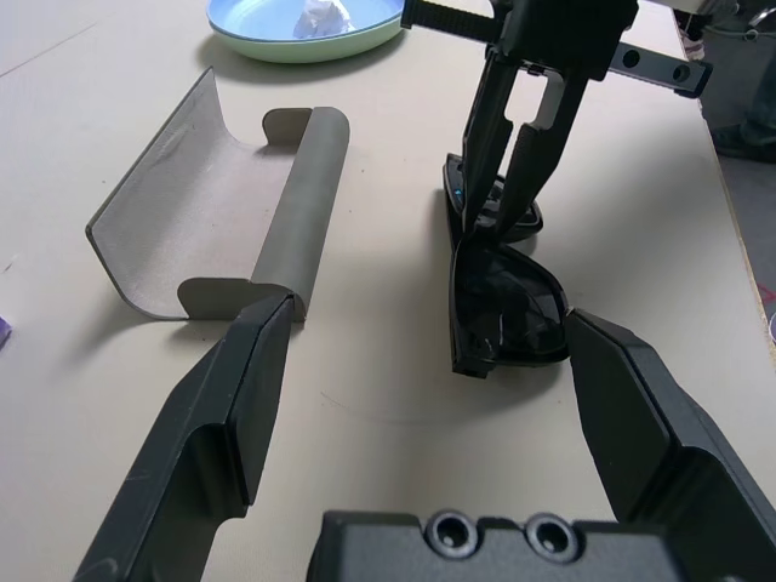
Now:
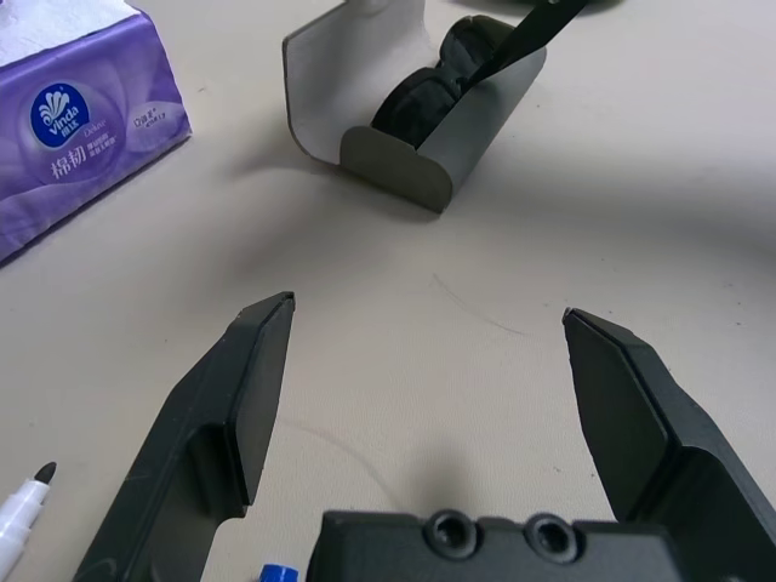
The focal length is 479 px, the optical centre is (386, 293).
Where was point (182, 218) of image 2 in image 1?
[31, 435]
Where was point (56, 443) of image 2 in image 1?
out of view
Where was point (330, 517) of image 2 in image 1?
on the gripper
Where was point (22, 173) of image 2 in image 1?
out of view
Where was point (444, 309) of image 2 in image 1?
[335, 430]
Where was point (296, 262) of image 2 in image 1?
hidden
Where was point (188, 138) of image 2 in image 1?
[9, 334]
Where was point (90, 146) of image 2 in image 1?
out of view
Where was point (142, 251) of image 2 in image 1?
out of view
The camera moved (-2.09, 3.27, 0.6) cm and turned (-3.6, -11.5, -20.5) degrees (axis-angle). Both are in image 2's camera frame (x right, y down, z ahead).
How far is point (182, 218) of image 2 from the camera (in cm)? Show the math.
Match in image 1: (31, 435)
Lens distortion: small
With the camera's turn undone = (31, 435) rotated by (3.6, 11.5, 20.5) degrees = (145, 289)
Disparity in y = 289 - 218 = 71 px
Pixels from centre = 289 - 293 = -4 px
Depth = (focal length * move down - pixels from centre * move ahead) / disparity = (479 * 3.27 - (-4) * 0.6) / 71 = (1566.33 - (-2.4)) / 71 = 1568.73 / 71 = 22.1 cm
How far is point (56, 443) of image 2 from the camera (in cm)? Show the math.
Match in image 1: out of view, so can't triangulate
Depth by eye ≈ 15.1 cm
